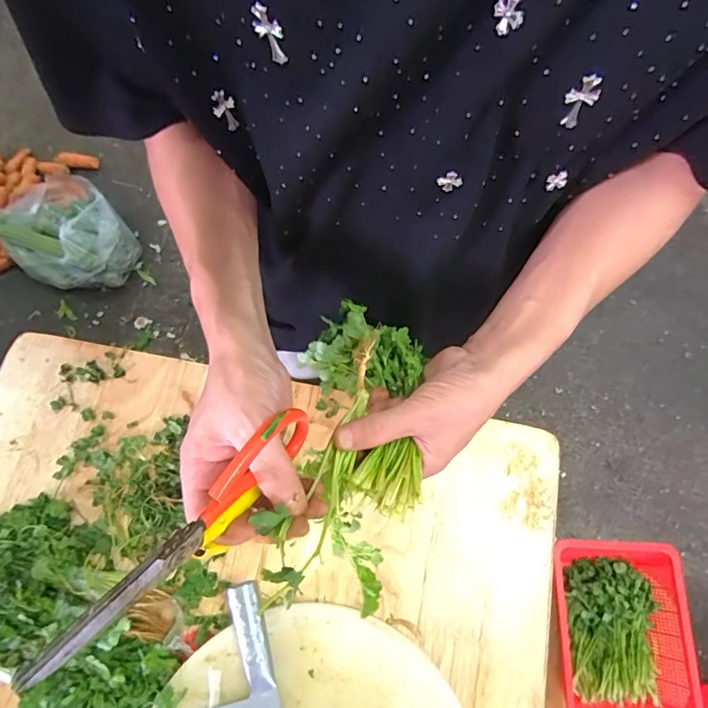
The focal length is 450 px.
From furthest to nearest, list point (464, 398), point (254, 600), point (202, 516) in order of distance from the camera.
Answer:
point (254, 600) > point (464, 398) > point (202, 516)

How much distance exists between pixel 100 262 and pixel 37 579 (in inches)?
45.15

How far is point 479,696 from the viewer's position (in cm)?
47.9

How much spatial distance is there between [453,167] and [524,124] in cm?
4.4

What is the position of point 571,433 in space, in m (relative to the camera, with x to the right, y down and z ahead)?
(0.688, 0.263, 1.416)

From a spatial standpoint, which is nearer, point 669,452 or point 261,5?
point 261,5

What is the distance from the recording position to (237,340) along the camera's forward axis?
0.990 ft

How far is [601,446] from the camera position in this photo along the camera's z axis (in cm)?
138.2

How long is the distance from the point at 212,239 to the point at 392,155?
141mm

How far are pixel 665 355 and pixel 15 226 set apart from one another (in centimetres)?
208.5

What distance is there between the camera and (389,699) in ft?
1.46

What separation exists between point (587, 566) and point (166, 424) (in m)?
0.79

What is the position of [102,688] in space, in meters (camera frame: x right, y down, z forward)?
(-0.274, 0.365, 0.437)

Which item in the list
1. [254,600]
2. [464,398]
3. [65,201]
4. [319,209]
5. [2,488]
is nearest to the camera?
[464,398]

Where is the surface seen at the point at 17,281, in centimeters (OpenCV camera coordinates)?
(-112.4, -22.6, 151.5)

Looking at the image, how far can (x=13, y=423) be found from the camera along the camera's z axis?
58.3 centimetres

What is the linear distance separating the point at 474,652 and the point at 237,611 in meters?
0.29

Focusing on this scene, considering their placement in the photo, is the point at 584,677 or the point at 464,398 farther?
the point at 584,677

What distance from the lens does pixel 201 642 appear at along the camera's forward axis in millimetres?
477

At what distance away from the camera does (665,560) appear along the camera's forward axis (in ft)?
2.53

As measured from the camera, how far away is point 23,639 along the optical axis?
44.6 cm

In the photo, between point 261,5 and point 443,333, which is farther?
point 443,333

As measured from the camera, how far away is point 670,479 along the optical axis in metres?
1.35
